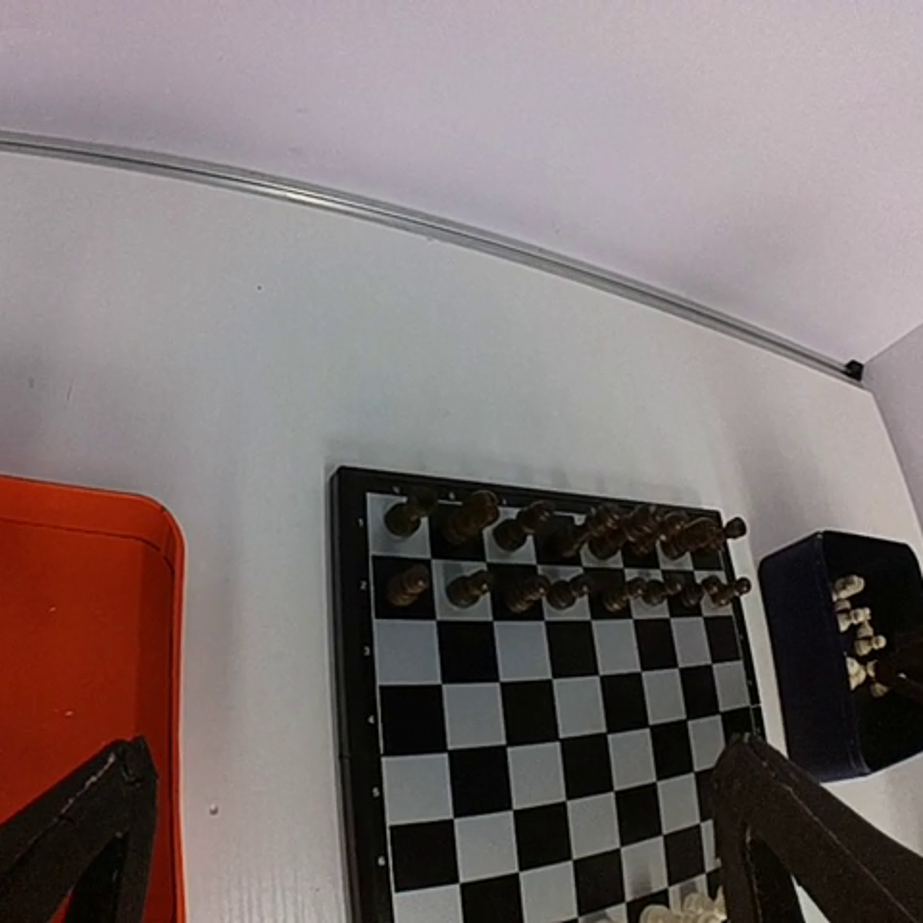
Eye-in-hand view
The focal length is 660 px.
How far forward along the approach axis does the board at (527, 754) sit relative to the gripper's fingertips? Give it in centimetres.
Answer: approximately 14.1 cm
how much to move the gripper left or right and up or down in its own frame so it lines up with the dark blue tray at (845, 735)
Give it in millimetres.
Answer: right: 273 mm, down: 236 mm
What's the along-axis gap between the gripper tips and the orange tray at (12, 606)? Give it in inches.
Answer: approximately 4.8 in
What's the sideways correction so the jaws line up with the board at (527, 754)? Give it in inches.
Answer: right: 1.8 in
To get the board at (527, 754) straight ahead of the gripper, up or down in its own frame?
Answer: down
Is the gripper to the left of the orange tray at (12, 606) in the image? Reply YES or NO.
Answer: NO
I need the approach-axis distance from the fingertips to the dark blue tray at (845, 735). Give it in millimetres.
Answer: approximately 174 mm
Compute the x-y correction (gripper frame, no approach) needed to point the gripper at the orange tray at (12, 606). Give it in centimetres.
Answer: left: 18.3 cm, down: 7.6 cm
